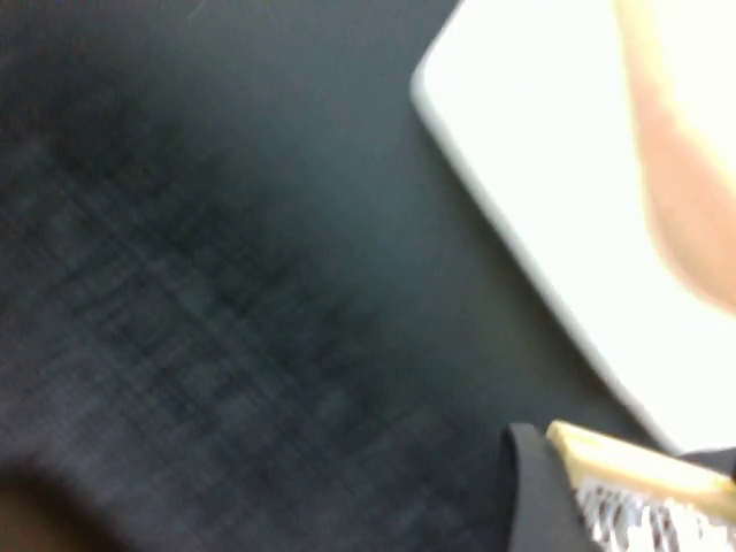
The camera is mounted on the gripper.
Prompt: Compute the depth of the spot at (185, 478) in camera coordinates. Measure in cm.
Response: Around 28.1 centimetres.

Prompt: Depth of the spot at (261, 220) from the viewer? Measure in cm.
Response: About 29.5 centimetres.

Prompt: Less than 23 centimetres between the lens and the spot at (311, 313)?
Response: no

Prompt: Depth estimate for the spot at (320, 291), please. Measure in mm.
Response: I'd say 294 millimetres.

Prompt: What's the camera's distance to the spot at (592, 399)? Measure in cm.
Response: Roughly 30.0 centimetres from the viewpoint.

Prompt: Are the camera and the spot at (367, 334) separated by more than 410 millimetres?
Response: no

